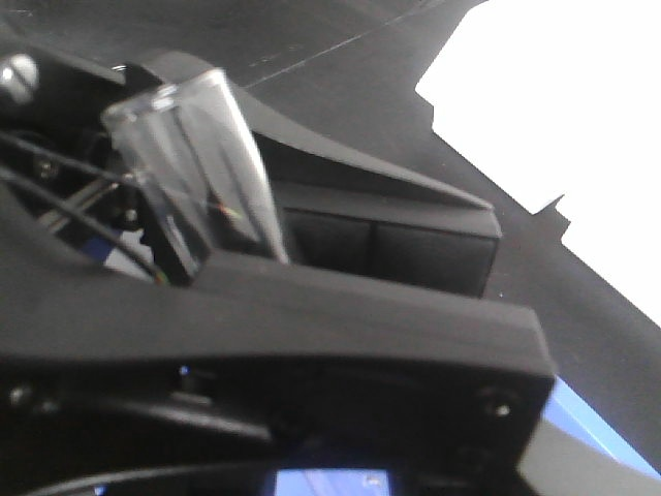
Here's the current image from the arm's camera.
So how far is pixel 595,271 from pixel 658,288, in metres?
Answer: Around 0.080 m.
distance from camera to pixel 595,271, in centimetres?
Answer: Around 42.7 cm.
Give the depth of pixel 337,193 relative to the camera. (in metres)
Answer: Around 0.120 m.
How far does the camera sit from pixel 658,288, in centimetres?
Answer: Around 34.7 cm.
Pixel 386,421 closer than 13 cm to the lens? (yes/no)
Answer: Yes.
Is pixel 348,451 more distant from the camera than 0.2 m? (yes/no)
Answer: No.
